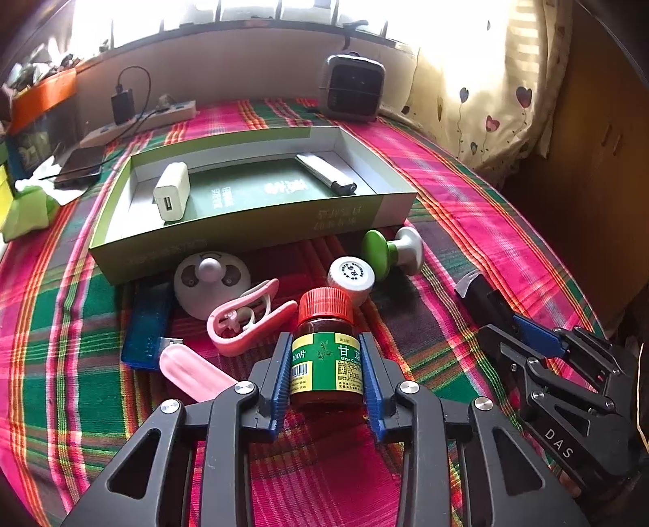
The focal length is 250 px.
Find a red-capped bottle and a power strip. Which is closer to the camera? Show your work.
Red-capped bottle: at (325, 359), depth: about 9.5 cm
Power strip: at (179, 112), depth: about 32.7 cm
Compare the depths: 9.5 < 32.7
Closer to the camera: red-capped bottle
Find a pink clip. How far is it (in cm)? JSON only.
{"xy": [237, 315], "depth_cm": 11.8}
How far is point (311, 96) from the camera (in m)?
0.510
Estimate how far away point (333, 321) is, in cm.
10.8
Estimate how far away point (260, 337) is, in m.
0.117
